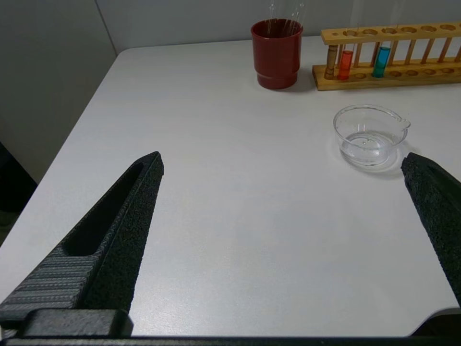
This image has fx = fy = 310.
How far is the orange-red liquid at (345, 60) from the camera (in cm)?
48.1
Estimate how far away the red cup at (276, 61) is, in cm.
49.8
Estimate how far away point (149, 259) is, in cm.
31.6
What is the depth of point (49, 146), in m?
0.894
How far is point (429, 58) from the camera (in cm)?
53.8
